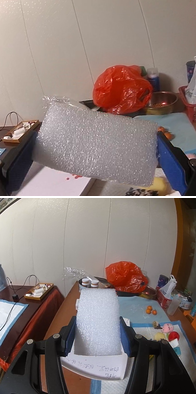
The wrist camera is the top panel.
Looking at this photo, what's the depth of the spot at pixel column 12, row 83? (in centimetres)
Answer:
Approx. 106.6 centimetres
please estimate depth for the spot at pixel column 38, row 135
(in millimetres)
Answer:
Approx. 106 millimetres
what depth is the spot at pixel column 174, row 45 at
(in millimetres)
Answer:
Approx. 747 millimetres
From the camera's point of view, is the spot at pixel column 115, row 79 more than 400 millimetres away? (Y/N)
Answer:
Y
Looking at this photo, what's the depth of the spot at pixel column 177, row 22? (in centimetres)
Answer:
Approx. 69.1 centimetres
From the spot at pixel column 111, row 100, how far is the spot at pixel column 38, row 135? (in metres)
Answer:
Approx. 0.599 metres
